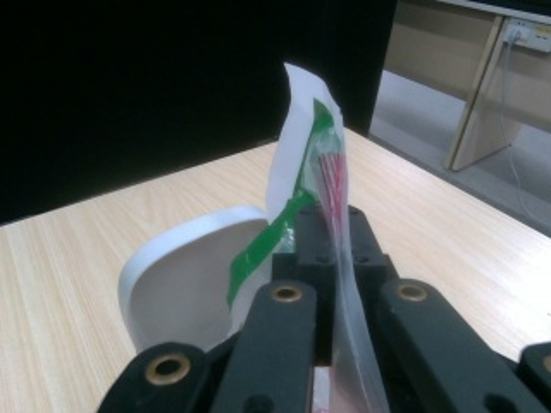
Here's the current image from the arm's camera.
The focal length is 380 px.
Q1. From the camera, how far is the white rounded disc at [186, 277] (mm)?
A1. roughly 150 millimeters

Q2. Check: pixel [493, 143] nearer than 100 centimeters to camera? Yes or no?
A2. no

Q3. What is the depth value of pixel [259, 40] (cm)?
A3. roughly 75.3 centimeters

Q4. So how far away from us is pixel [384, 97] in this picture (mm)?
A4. roughly 2378 millimeters

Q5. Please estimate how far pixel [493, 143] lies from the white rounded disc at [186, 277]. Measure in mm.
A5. roughly 2026 millimeters

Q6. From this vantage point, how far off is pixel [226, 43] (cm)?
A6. roughly 71.5 centimeters

